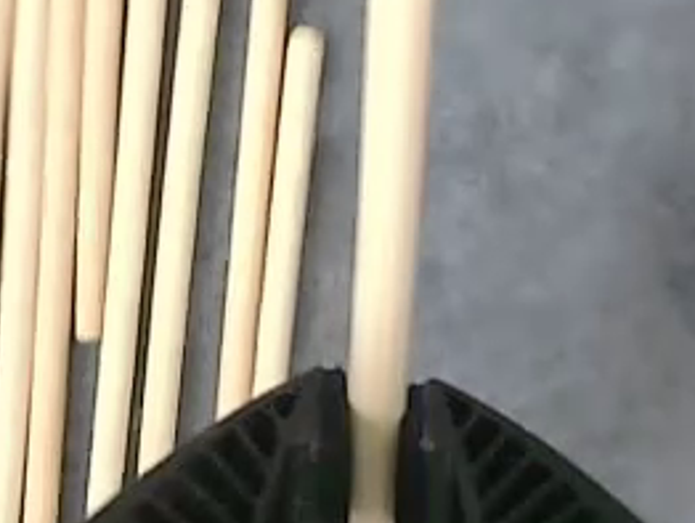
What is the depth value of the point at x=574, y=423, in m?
0.213 m

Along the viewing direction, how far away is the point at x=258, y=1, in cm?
19.1 cm

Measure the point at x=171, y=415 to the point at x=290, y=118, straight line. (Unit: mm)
55 mm

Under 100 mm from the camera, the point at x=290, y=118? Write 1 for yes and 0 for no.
0

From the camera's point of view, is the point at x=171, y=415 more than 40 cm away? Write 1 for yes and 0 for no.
0

